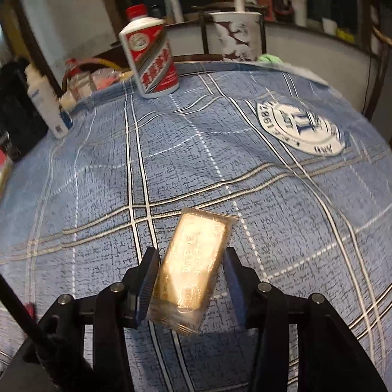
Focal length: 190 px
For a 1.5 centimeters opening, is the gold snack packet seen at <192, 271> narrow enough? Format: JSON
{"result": false}

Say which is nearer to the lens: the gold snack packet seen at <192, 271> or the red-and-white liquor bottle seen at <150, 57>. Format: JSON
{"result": "gold snack packet"}

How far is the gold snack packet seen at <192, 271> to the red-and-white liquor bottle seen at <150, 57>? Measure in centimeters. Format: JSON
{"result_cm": 29.3}

